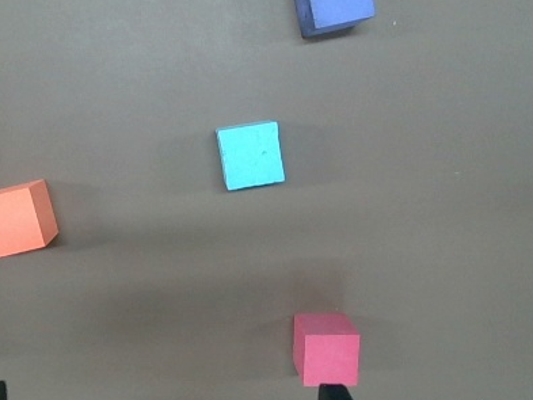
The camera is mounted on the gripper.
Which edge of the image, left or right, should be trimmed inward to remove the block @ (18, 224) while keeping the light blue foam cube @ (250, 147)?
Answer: Left
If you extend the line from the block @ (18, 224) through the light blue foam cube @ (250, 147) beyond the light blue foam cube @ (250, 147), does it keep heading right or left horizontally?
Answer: Right
